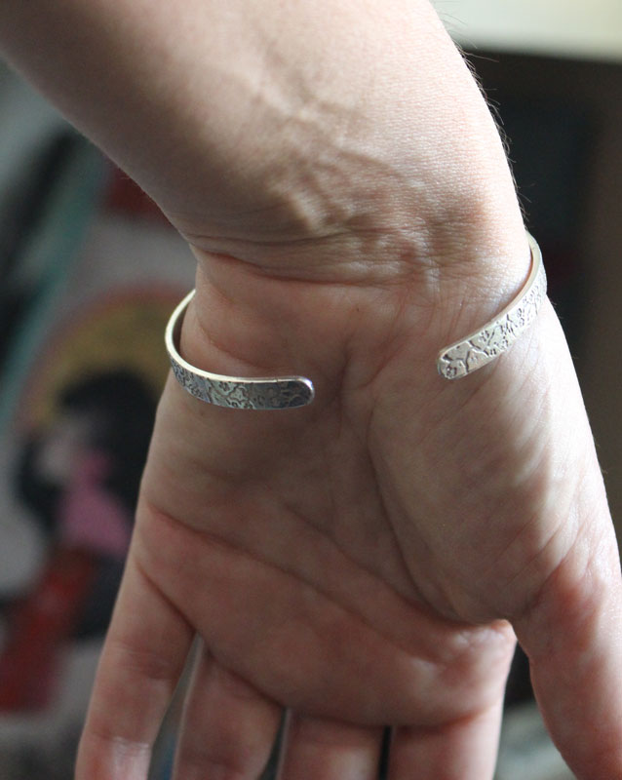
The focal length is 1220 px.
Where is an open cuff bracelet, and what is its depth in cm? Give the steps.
Pixel: (302, 386)
Opposite edges: (182, 386), (533, 319)
Apparent size = sqrt((533 - 182)^2 + (386 - 319)^2) = 357 px
Real size: about 5.9 cm
Distance from the camera = focal length * real size / apparent size = 1220 * 5.9 / 357 = 20.2 cm
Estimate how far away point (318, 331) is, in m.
0.204
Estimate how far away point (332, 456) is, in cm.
21.9
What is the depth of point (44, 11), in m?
0.166
